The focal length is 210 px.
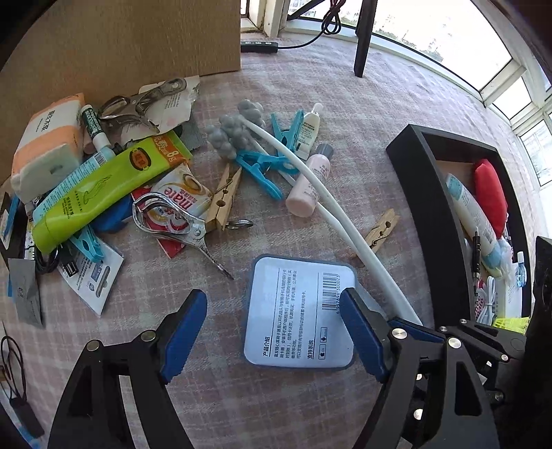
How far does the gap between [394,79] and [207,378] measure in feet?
1.50

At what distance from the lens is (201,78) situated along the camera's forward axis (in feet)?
0.61

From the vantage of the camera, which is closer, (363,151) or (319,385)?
(319,385)

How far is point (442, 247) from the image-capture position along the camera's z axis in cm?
14.3

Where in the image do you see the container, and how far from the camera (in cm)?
(424, 193), 15.4 cm

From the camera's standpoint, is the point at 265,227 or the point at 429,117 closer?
the point at 265,227

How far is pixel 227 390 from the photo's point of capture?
0.12m

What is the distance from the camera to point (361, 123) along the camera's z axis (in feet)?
0.64

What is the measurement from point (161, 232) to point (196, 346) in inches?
3.25

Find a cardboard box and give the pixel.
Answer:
(120, 41)

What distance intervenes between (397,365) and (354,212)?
0.13 metres

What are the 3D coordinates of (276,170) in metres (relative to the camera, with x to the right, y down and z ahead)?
(0.003, -0.051, 0.165)

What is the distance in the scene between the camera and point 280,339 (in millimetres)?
106

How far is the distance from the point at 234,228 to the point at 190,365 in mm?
106

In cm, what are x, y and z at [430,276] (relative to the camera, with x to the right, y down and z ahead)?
(15.2, 4.0, 16.0)

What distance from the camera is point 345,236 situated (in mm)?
156

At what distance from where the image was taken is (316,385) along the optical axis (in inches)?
5.13

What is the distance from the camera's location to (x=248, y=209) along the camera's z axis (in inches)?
6.11

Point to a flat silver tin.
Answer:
(296,311)
